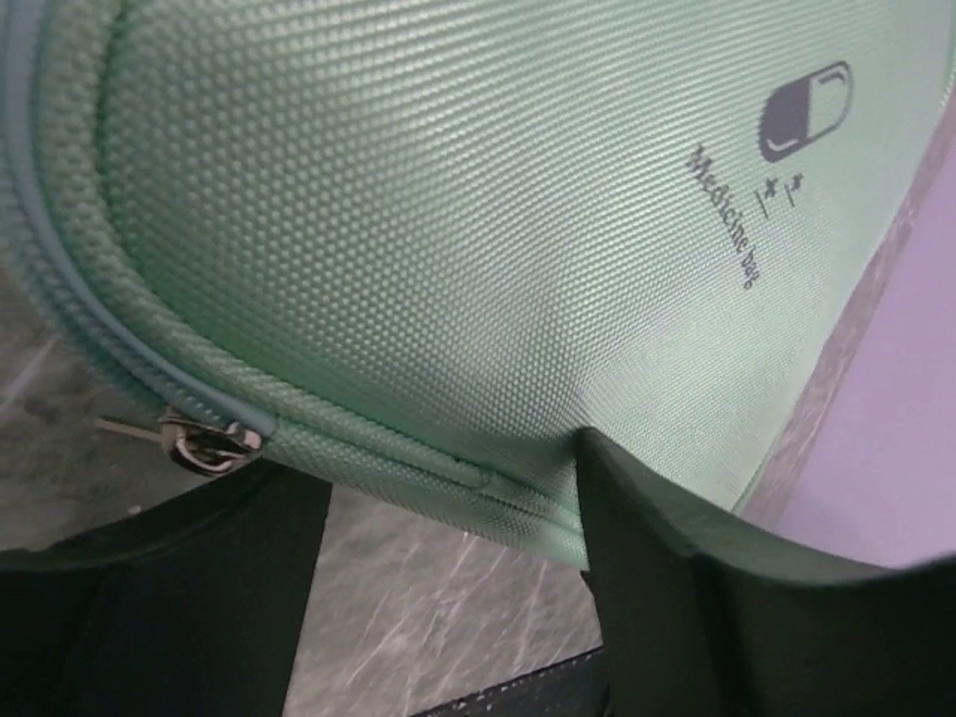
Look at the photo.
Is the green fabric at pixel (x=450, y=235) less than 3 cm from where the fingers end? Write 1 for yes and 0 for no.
0
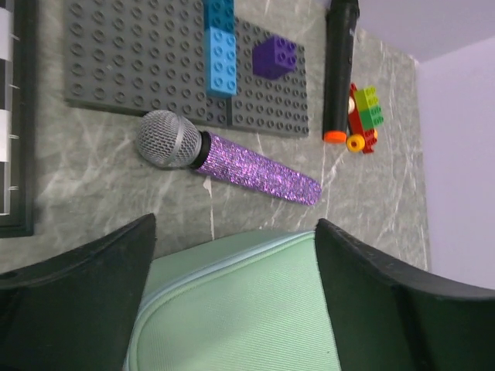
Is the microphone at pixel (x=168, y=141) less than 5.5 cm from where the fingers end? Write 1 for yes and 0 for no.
0
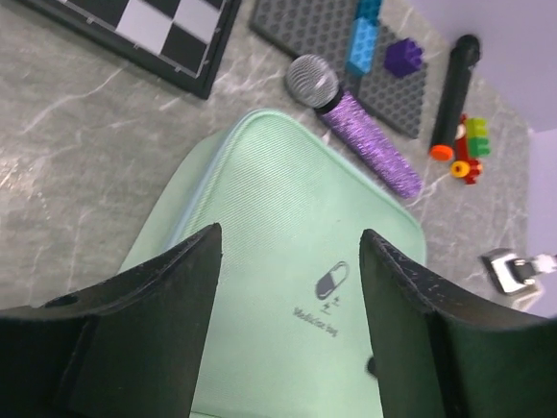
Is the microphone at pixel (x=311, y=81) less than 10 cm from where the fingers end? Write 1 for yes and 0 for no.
0
